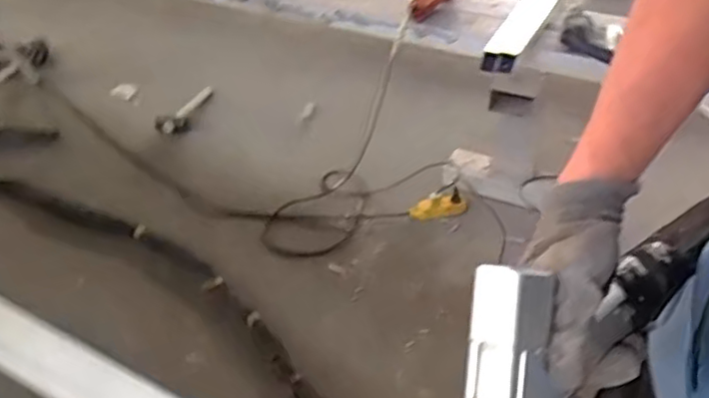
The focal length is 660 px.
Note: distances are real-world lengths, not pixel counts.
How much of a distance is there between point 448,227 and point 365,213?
0.237 meters

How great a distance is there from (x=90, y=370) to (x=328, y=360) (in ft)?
2.973

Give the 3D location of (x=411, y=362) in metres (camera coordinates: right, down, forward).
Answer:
(0.132, 0.366, 1.471)

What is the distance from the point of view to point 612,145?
0.417m

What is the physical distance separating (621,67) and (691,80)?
0.046 m

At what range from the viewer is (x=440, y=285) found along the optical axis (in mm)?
1644

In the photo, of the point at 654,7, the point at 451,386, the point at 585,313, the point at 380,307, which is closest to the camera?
the point at 585,313

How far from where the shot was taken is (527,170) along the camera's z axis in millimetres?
1926

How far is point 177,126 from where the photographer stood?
7.237 feet

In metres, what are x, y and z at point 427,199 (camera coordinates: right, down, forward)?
(0.210, 0.003, 1.841)

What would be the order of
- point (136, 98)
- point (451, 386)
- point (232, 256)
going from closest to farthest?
point (451, 386) → point (232, 256) → point (136, 98)

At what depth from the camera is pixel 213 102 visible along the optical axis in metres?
2.248

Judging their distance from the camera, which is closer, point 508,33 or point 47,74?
point 508,33

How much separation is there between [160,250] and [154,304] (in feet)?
0.919

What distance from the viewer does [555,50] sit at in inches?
63.55

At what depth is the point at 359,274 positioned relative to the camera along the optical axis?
5.513 ft

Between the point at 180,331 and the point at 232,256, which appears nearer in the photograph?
the point at 180,331

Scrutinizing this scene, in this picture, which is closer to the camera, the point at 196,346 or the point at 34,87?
the point at 196,346

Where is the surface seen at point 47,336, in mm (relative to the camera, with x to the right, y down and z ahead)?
(-280, 128, 653)

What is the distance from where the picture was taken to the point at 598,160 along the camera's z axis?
41.9 cm

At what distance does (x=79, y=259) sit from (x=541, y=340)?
1.550m

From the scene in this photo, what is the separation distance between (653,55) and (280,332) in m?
1.245

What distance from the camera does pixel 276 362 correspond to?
1467 millimetres
